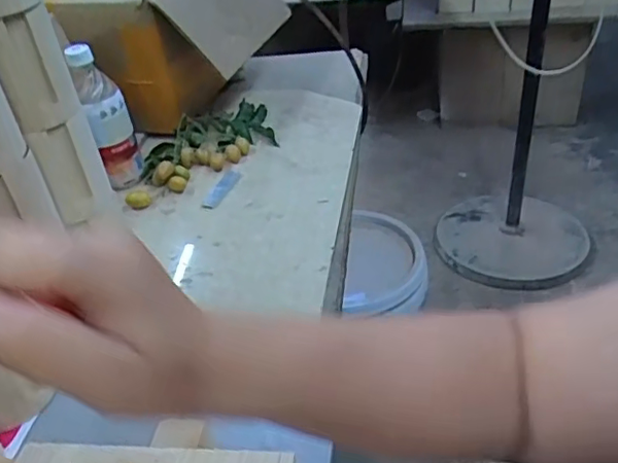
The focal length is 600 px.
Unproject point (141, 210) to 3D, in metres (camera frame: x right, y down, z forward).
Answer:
(-0.208, -0.026, 0.751)

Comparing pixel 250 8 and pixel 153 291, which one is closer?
pixel 153 291

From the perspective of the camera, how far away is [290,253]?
0.656 metres

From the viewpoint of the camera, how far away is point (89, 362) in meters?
0.196

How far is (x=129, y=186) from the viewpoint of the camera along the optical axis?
79.7 centimetres

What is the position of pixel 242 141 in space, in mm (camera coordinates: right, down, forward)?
(-93, -125, 841)

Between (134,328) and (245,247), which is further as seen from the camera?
(245,247)

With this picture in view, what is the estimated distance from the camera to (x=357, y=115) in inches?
35.38

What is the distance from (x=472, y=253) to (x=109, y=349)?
5.049ft

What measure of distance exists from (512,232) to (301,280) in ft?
4.009

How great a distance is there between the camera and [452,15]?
7.119ft

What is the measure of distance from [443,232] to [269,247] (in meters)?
1.139

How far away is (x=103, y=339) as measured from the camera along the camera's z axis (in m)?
0.199

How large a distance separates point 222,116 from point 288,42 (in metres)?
0.286

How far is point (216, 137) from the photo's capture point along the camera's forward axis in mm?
850

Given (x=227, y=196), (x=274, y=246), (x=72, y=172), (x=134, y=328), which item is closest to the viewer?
(x=134, y=328)

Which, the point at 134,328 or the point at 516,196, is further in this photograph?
the point at 516,196

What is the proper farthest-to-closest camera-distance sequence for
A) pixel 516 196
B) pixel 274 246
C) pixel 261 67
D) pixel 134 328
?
1. pixel 516 196
2. pixel 261 67
3. pixel 274 246
4. pixel 134 328

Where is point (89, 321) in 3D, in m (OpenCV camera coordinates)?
(-0.073, 0.030, 0.200)

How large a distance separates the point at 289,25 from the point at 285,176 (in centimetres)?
36.9

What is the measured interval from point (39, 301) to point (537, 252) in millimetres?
1632

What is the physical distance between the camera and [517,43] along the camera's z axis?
7.592 ft

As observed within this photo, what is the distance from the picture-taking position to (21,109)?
50.5 centimetres
